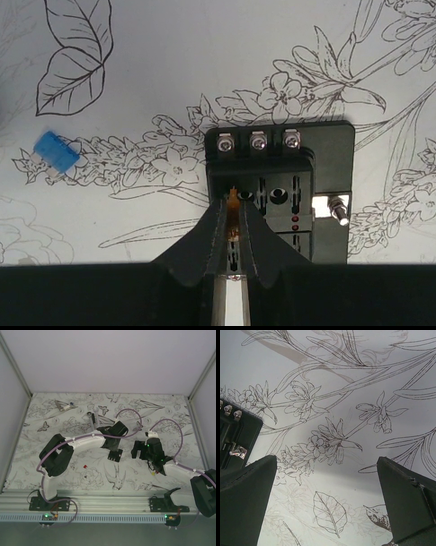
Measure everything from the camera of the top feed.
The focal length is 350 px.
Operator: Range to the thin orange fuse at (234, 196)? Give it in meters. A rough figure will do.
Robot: 0.15 meters
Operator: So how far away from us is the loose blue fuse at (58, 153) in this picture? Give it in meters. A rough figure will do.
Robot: 0.17 meters
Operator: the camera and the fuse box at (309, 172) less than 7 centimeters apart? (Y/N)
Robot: N
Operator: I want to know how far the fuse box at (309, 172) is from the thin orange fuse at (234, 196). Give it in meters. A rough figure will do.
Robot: 0.04 meters
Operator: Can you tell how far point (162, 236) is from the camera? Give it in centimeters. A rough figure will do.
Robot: 19 centimeters
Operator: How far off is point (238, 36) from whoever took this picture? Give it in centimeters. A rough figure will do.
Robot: 15 centimeters
